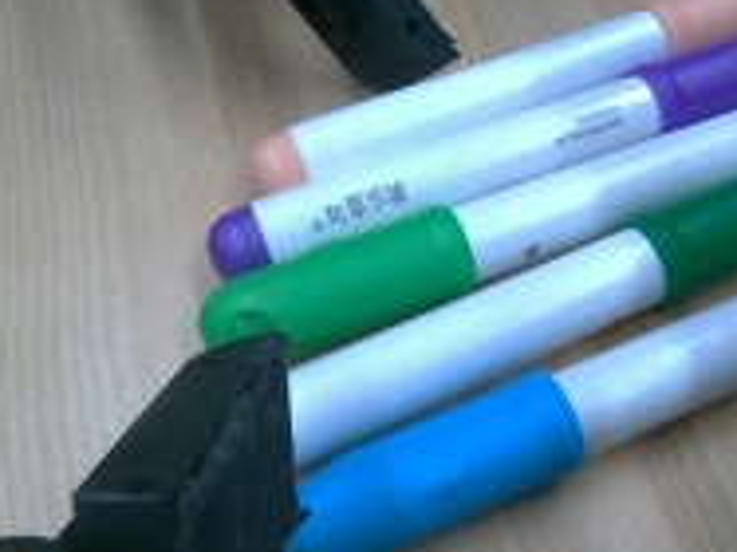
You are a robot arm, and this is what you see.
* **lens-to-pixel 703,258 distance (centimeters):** 14.4
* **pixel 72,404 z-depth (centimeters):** 15.4
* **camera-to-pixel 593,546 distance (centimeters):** 13.1
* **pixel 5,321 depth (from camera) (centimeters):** 16.5
